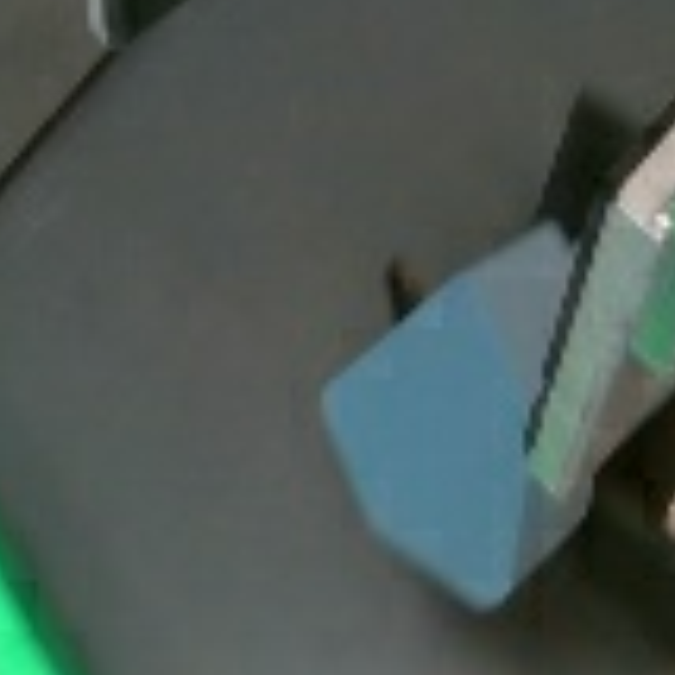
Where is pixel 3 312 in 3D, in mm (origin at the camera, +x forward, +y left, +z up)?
(441, 152, 9)

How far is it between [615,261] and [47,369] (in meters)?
0.349

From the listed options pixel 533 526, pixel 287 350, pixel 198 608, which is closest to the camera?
pixel 533 526

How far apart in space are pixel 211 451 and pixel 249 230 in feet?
0.260

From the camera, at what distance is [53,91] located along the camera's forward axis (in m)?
0.466

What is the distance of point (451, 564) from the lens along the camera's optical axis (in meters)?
0.264

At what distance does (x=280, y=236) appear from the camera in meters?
0.427

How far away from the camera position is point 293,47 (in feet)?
1.524

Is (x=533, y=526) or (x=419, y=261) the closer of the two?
(x=533, y=526)

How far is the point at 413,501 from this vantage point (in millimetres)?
268

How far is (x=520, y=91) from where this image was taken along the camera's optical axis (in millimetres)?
432

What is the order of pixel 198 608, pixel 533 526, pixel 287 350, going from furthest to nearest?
pixel 287 350 > pixel 198 608 > pixel 533 526

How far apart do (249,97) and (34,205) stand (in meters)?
0.108

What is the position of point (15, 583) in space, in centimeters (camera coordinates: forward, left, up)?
(35.4, 11.8, -6.8)

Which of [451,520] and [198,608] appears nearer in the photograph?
[451,520]

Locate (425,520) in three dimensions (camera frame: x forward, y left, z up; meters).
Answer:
(0.267, -0.023, -0.037)

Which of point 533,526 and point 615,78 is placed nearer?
point 533,526

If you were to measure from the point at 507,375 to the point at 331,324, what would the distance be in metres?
0.175

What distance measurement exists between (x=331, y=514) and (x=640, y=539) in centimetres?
12.4

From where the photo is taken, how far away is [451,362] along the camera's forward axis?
0.248 meters

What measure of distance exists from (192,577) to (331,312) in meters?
0.099

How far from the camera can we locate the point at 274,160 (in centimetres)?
44.3

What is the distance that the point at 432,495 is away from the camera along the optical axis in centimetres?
26.3
